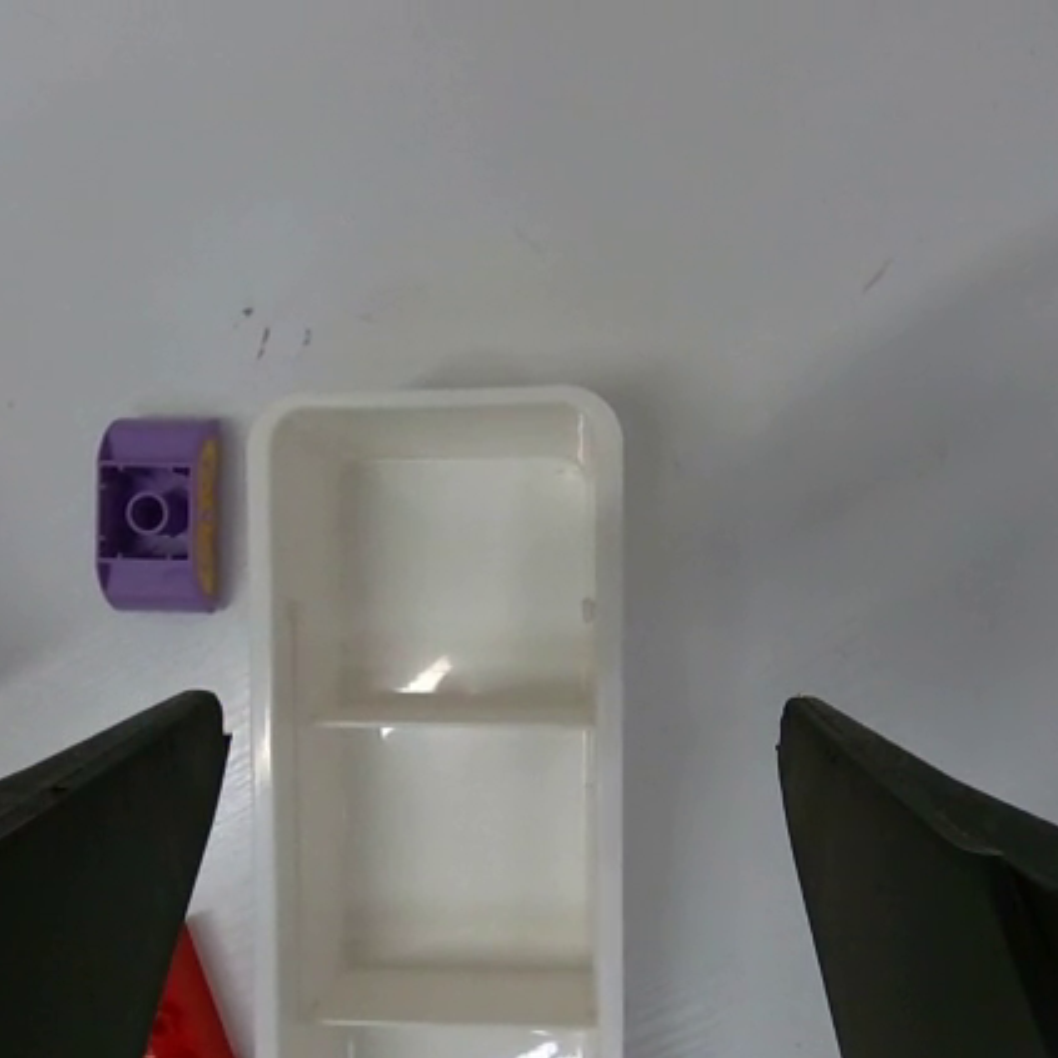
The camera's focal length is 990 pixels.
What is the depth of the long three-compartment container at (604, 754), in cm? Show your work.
Actual size: about 9.6 cm
Edge pixels: (261, 792), (621, 792)
Size in the image = 621 - 261 = 360 px
Distance = focal length * actual size / size in the image = 990 * 9.6 / 360 = 26.4 cm
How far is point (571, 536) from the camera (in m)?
0.31
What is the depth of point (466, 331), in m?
0.32
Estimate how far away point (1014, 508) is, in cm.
30.6
